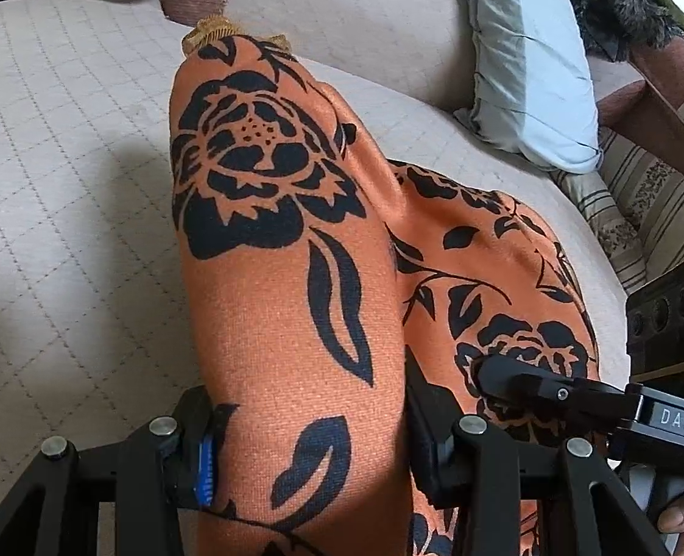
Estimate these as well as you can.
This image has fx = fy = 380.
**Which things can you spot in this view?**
I can see an orange cloth with black flowers, a pale blue pillow, striped cushions, a quilted sofa and black gripper jaws.

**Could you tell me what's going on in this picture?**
Black gripper jaws are around a folded orange cloth with a black floral pattern, held above a light quilted sofa with cushions at the back.

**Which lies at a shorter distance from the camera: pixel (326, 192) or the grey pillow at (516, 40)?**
pixel (326, 192)

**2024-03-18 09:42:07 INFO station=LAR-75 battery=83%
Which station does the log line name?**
The log line names station LAR-75.

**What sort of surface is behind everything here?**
A quilted beige sofa seat

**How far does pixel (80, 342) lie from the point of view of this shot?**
16.7 cm

